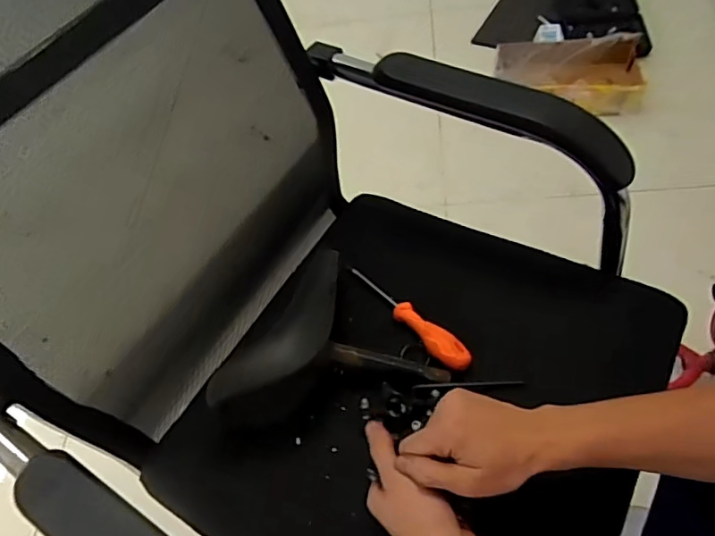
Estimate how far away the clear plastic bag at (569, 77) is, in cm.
141.7
